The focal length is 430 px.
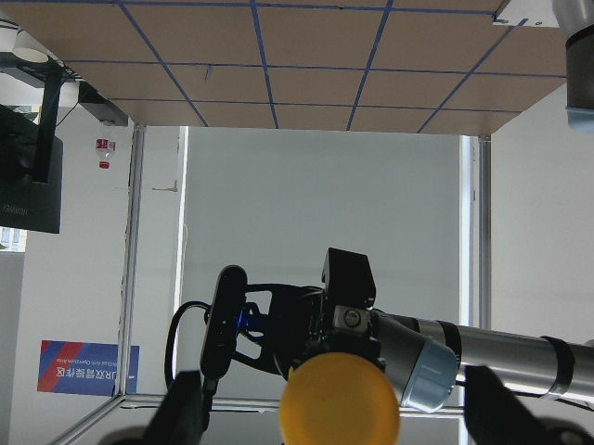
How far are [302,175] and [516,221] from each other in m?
1.251

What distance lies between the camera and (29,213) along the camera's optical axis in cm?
124.7

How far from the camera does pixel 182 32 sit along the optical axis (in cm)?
86.4

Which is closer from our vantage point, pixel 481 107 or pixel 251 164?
pixel 481 107

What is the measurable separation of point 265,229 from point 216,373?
7.284 ft

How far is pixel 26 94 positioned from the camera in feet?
4.536

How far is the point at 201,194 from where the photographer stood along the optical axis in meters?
2.590

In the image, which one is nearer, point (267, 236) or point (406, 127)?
point (406, 127)

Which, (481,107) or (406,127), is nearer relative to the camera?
(481,107)

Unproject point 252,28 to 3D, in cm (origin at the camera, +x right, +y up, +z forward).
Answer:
(-9.0, 37.9, 84.0)

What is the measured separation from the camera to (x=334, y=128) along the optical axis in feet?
4.725

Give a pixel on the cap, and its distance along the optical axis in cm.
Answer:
[339, 404], 20.6 cm

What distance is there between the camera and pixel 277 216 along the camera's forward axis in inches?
100.90

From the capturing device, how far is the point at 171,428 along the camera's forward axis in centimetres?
11.2

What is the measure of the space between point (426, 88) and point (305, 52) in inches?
13.94

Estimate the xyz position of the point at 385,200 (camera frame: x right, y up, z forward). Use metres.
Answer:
(0.511, 0.129, 2.547)

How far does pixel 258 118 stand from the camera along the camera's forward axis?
1.367 m

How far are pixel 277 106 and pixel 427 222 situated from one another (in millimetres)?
1546
